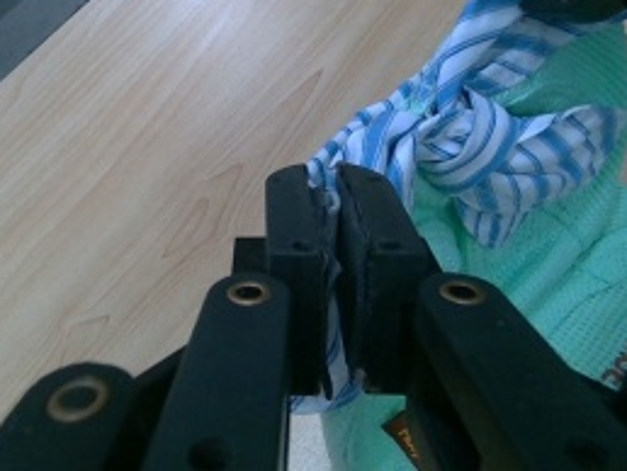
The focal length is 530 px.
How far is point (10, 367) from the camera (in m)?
0.247
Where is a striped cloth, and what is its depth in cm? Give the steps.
Pixel: (504, 161)
Opposite edges: (426, 63), (560, 194)
Span in the image = sqrt((560 - 426)^2 + (194 - 63)^2) = 187 px
True span: about 4.4 cm
Distance = focal length * true span / span in the image = 530 * 4.4 / 187 = 12.5 cm
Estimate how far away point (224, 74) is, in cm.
30.9
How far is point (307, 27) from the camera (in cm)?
31.3
